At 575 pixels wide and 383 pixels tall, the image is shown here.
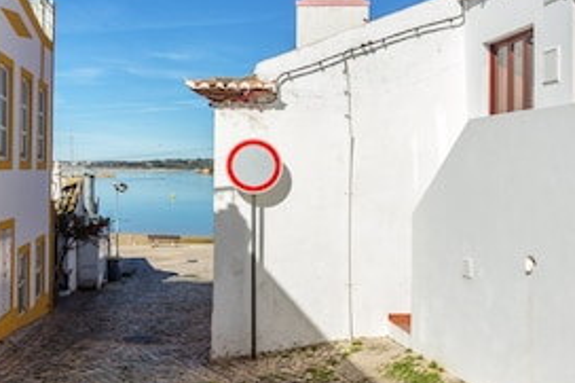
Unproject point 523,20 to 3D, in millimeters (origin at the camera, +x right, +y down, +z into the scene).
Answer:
(2864, -2092, 9100)

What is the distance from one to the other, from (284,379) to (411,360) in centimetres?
159

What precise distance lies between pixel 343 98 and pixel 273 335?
137 inches

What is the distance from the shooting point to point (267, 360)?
10341mm

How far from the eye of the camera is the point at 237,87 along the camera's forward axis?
10101 millimetres

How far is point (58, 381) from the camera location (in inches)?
393

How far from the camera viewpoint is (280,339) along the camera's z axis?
10.6 meters

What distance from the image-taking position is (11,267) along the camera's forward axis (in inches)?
552

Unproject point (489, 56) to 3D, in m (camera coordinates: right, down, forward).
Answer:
(2.71, -1.83, 10.07)

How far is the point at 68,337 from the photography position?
1413cm

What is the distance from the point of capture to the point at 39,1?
662 inches

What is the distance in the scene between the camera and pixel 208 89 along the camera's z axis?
10.1 m

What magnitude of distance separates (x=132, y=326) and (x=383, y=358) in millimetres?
7191

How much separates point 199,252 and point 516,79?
2429 cm

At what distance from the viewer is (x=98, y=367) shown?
435 inches

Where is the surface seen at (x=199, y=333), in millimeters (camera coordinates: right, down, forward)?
(-1679, 2675, 14374)
